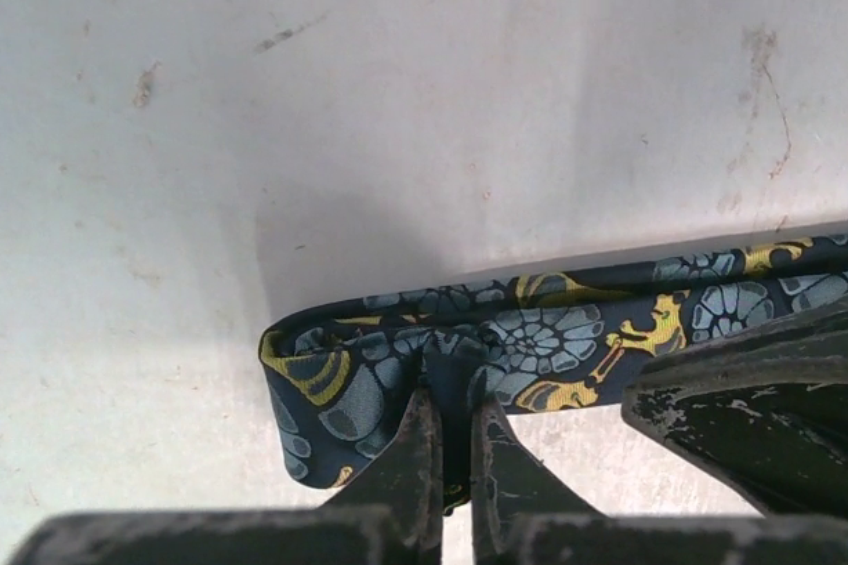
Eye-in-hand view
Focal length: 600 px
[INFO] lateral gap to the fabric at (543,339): 22 millimetres to the right
